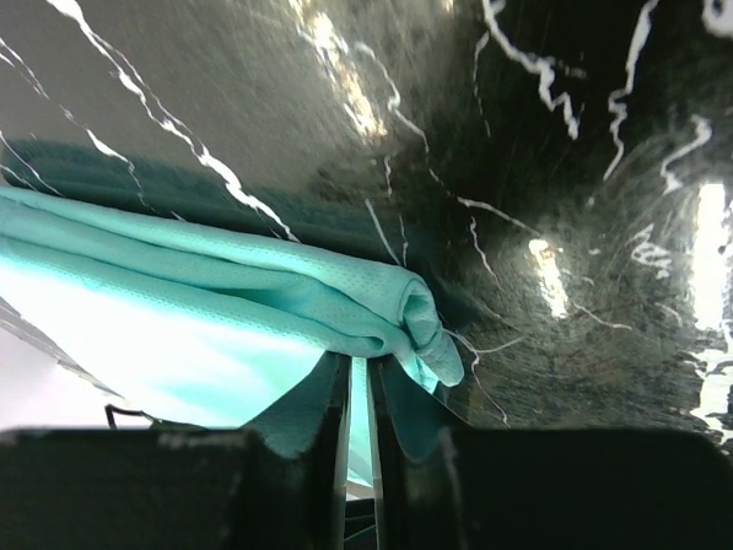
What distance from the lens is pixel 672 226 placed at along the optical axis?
0.078 metres

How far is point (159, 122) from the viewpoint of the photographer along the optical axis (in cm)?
11.2

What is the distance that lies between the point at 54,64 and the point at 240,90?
5.3cm

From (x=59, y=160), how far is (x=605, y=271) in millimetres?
158

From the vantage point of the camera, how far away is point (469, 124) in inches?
3.07

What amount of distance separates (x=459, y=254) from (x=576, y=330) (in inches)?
1.34

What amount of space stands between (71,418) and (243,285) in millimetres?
882

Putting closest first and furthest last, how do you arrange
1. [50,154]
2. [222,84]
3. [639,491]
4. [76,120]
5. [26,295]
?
[639,491] → [222,84] → [76,120] → [50,154] → [26,295]

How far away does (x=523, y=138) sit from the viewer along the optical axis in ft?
0.248

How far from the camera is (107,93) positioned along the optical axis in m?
0.111

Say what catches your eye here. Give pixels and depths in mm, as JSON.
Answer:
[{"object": "t-shirt", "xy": [213, 316], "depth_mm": 139}, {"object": "tabletop", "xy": [555, 167], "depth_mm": 78}]

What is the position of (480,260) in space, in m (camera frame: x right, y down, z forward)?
(0.025, -0.003, 0.106)

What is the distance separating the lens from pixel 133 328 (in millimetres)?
172

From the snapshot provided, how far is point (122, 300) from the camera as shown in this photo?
15.5 cm

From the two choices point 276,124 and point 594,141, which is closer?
point 594,141

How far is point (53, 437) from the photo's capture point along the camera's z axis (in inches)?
1.32

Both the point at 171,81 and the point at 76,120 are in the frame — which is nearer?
the point at 171,81

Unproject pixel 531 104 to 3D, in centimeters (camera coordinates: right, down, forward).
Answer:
(2.4, -2.5, 7.1)
